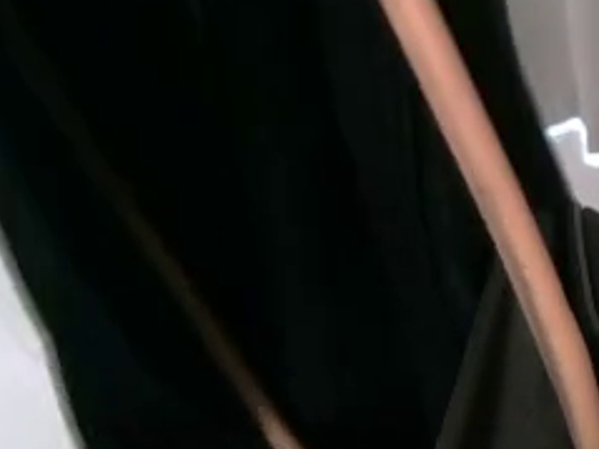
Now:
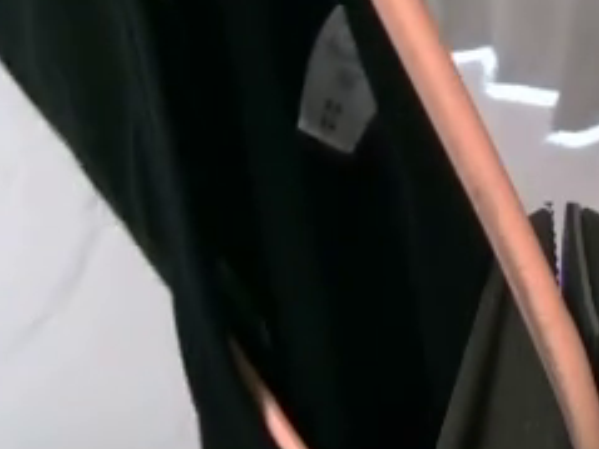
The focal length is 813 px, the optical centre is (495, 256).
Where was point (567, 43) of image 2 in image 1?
out of view
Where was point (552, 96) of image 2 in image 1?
out of view
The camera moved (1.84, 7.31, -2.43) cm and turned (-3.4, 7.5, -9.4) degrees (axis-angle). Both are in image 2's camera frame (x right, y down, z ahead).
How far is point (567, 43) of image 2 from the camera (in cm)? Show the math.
Match in image 1: out of view, so can't triangulate
Depth by eye ≈ 152.2 cm
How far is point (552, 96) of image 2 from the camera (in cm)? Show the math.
Match in image 1: out of view, so can't triangulate
Depth by eye ≈ 163.5 cm
